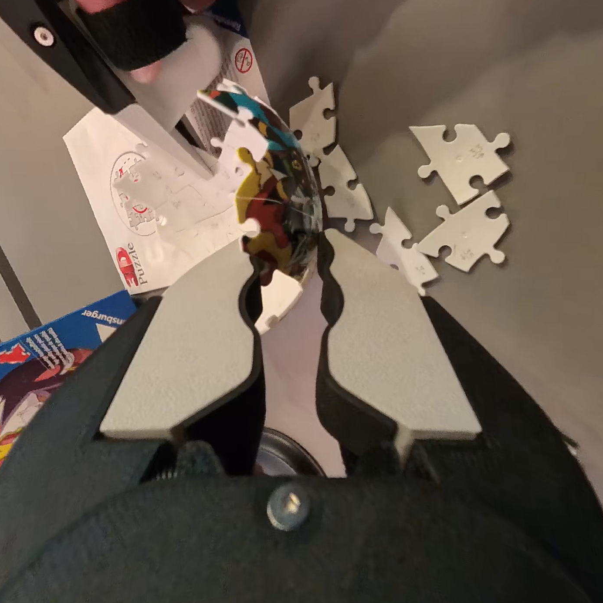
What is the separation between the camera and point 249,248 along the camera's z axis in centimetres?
11.1

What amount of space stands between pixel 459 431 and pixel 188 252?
8.02 inches

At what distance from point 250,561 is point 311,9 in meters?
0.20

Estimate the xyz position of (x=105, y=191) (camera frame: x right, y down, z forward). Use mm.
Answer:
(-165, -94, 281)

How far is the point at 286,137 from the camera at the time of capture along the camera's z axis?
0.11 metres

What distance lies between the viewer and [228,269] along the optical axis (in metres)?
0.10

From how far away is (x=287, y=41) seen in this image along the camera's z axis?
162 millimetres

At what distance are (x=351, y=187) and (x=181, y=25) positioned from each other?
10.3cm

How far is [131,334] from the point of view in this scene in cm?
8.2

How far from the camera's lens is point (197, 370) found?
0.244 feet

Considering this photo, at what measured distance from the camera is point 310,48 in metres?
0.16

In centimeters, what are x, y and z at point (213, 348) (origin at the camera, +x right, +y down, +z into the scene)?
(-2.0, 1.0, 7.9)

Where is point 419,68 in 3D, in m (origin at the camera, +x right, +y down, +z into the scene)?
(0.050, -0.101, 0.141)

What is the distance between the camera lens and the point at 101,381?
0.236ft

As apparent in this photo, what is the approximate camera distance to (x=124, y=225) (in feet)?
0.93
